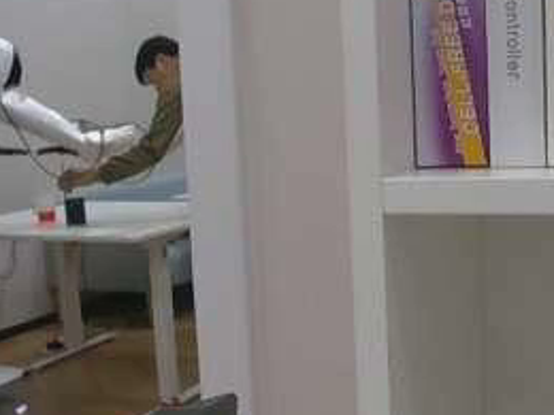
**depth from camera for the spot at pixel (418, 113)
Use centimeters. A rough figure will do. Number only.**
47

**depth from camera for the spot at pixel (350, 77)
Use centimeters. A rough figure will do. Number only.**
42

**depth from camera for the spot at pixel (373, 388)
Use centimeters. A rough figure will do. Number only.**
44

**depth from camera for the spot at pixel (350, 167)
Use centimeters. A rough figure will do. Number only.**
43

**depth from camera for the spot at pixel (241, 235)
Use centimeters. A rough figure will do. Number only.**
73

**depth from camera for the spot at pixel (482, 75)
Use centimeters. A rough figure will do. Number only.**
45

